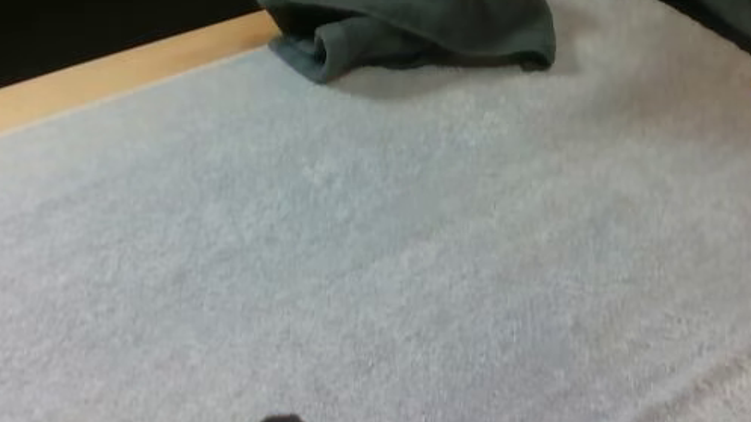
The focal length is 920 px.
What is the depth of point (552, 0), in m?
0.728
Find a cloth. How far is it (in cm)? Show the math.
Pixel: (460, 9)
Edges: (278, 24), (547, 7)
Size in pixels = √((547 − 278)² + (24 − 7)²) = 270 px
Physical size ≈ 19.2 cm
Distance from the camera = focal length × physical size / size in pixels = 920 × 19.2 / 270 = 65.4 cm
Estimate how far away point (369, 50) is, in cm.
63.3
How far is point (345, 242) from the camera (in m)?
0.521
